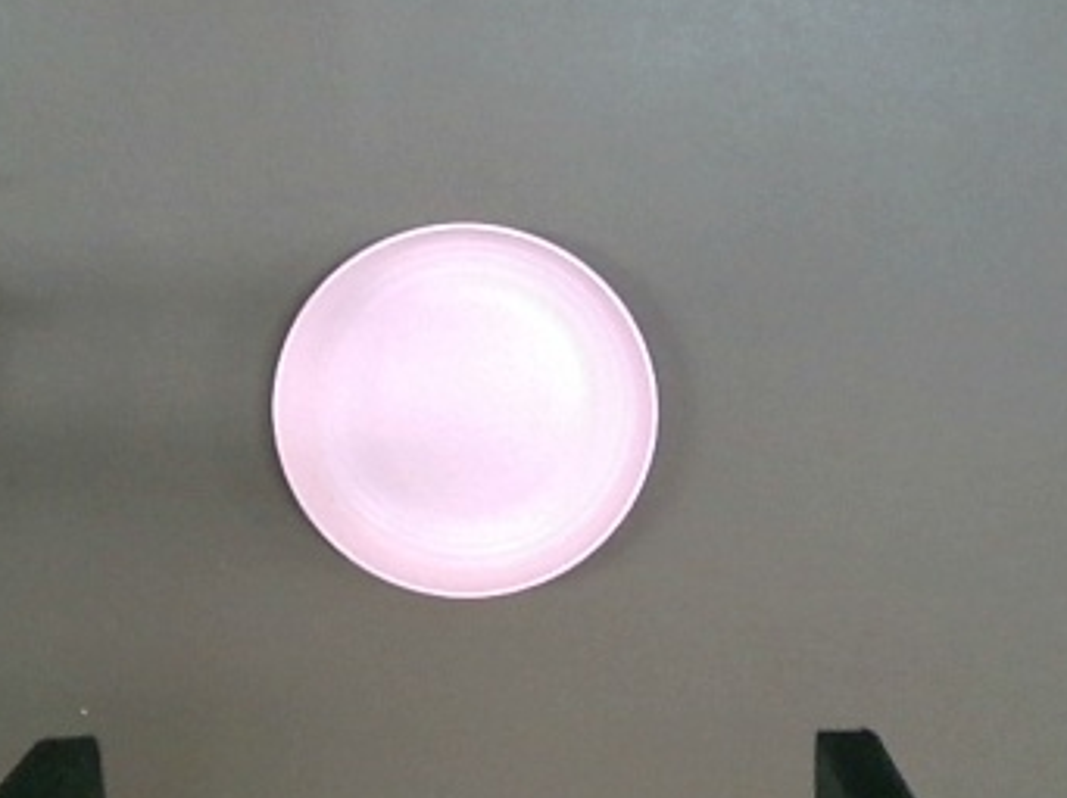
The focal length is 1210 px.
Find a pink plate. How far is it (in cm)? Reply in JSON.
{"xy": [466, 391], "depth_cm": 63.5}
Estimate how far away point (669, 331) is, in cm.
63.8
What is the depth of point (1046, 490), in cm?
65.1
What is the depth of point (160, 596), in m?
0.661
